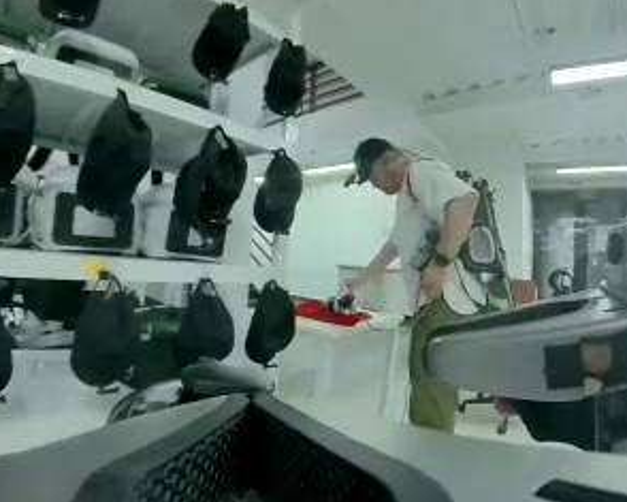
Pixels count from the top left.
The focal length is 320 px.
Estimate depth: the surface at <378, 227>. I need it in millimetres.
That's 4433 millimetres.
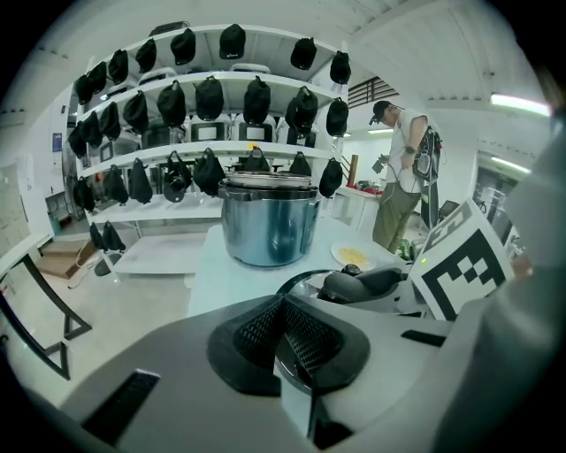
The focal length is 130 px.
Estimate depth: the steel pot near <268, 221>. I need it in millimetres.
That's 253 millimetres.
